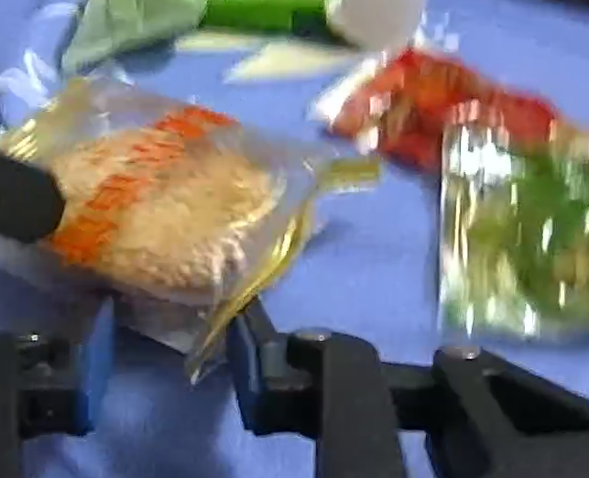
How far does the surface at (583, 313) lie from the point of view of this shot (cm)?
17.0 cm
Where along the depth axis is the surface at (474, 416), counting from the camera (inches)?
3.0 in
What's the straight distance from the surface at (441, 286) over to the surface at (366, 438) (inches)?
4.5 in
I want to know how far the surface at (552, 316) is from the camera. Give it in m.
0.172 m
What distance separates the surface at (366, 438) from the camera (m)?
0.073 m
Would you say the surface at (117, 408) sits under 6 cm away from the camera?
nope
